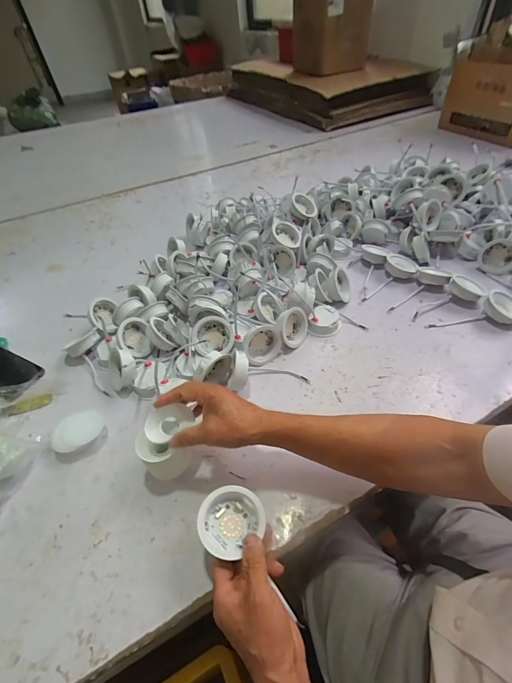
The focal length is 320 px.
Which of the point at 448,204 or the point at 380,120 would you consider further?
the point at 380,120

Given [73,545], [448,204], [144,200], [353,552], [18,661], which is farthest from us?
[144,200]

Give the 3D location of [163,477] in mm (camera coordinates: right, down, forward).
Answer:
(-123, 181, 432)

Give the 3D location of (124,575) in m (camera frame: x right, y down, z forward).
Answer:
(-0.152, 0.270, 0.374)

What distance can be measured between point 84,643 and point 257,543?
21.0 centimetres

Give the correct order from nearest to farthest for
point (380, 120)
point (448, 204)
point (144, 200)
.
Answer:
point (448, 204)
point (144, 200)
point (380, 120)

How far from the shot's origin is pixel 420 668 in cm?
33.3

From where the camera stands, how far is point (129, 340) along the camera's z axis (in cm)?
59.4

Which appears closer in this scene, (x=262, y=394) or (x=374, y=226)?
(x=262, y=394)

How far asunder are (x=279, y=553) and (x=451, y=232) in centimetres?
70.9

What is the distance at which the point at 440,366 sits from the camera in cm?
53.0

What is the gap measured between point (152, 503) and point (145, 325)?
31.3cm

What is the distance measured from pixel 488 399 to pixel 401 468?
249 mm

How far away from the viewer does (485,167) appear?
2.695 ft

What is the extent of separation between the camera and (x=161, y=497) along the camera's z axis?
427 millimetres

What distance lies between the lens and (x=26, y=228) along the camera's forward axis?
40.41 inches

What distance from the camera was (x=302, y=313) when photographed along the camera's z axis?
0.581 m

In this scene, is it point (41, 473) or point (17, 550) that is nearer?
point (17, 550)

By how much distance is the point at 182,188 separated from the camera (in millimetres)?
1120

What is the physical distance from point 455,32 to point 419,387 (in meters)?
1.771

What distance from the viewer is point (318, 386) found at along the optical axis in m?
0.525

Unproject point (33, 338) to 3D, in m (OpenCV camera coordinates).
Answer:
(-0.451, -0.007, 0.665)

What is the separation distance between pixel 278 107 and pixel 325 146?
0.629m
